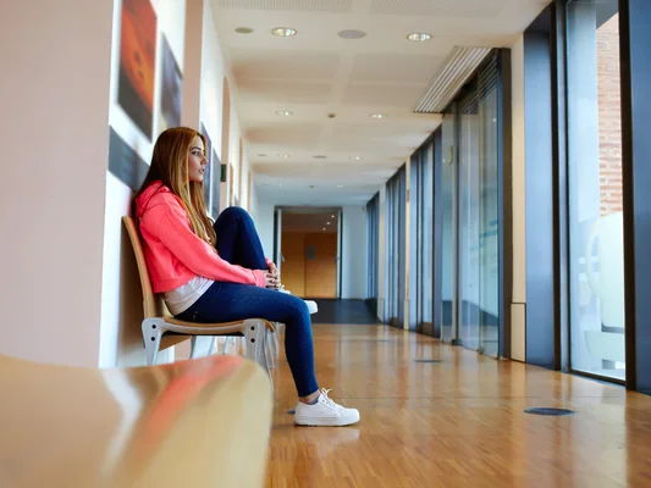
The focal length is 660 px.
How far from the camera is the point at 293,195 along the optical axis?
16503 millimetres

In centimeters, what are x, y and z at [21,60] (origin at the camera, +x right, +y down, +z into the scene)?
(-100, -61, 217)

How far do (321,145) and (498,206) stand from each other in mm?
4936

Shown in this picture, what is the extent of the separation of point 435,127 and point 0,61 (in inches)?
311

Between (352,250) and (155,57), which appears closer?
(155,57)

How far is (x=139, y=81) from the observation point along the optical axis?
9.61 ft

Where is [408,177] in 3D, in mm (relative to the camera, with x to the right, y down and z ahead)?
(1456, -1168, 11694)

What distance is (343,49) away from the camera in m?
6.47

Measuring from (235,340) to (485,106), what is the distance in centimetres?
363

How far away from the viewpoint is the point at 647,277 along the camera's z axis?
3851 mm

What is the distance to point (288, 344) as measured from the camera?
266 centimetres

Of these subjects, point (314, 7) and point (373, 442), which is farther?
point (314, 7)

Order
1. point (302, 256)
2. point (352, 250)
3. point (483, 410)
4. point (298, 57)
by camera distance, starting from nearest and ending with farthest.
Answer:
1. point (483, 410)
2. point (298, 57)
3. point (352, 250)
4. point (302, 256)

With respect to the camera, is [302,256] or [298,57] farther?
[302,256]

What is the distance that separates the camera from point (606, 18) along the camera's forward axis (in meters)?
4.78

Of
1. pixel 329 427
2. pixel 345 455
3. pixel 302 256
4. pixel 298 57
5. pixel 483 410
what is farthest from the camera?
pixel 302 256

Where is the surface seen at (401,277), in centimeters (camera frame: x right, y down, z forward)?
(143, 63, 1257)

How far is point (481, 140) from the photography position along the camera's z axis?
6.97 metres

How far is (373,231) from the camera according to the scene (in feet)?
55.6

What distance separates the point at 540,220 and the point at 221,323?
370 centimetres

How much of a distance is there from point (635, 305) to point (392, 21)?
3229 mm

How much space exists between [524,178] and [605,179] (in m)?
1.01

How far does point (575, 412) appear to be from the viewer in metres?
3.05
